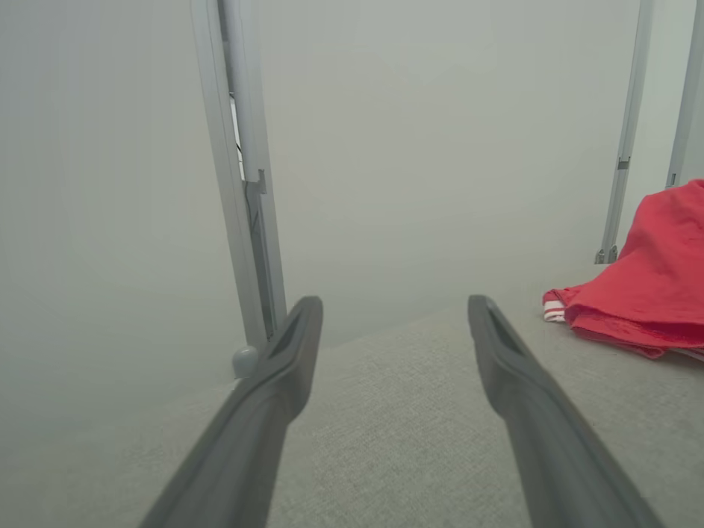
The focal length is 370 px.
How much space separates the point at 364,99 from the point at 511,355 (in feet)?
1.94

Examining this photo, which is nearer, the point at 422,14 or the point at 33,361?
the point at 33,361

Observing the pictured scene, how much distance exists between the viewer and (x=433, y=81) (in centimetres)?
64.5

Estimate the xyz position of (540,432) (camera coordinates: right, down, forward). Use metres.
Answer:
(0.034, 0.031, 0.062)

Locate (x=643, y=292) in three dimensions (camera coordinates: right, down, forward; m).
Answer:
(0.256, 0.024, 0.288)

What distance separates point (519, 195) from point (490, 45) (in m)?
0.31

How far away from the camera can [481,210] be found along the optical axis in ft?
2.50

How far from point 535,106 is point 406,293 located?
497 mm

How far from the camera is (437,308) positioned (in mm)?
773

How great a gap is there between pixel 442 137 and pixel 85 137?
20.74 inches

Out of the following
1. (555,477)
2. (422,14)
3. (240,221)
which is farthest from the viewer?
(422,14)

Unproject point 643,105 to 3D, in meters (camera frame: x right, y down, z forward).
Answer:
(0.790, -0.436, 0.906)

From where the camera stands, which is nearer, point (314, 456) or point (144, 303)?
point (314, 456)

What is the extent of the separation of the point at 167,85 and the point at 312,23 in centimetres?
21.6

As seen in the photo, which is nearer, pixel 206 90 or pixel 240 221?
pixel 206 90

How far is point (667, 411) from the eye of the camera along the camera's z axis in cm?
19.1

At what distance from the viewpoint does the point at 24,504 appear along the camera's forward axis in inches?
7.43

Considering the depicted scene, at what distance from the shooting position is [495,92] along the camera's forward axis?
2.322 ft

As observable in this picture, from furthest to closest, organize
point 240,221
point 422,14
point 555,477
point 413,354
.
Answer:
point 422,14 → point 240,221 → point 413,354 → point 555,477

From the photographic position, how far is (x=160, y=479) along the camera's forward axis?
0.639 ft

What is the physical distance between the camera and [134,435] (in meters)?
0.24

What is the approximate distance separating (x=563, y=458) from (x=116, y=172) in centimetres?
54.0

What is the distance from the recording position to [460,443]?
18.8 cm
